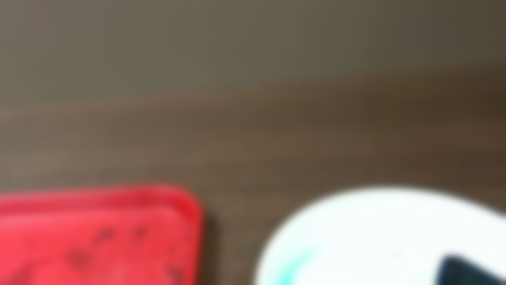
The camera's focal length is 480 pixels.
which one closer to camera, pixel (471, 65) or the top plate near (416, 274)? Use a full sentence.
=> For pixel (471, 65) versus the top plate near (416, 274), closer to the camera is the top plate near (416, 274).
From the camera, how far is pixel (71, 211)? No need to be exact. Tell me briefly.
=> The photo places pixel (71, 211) at a depth of 42 cm.
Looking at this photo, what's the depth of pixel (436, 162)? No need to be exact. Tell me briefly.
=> Along the camera's viewing axis, pixel (436, 162) is 44 cm out.
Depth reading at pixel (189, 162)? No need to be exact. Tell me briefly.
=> The camera sees pixel (189, 162) at a depth of 48 cm.
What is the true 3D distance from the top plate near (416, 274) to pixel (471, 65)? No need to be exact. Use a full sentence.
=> The top plate near (416, 274) and pixel (471, 65) sit about 38 cm from each other.
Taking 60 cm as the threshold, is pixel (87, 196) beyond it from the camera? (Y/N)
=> N
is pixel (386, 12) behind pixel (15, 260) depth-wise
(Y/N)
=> Y
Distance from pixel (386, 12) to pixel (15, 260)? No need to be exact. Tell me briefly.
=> Pixel (15, 260) and pixel (386, 12) are 48 cm apart.
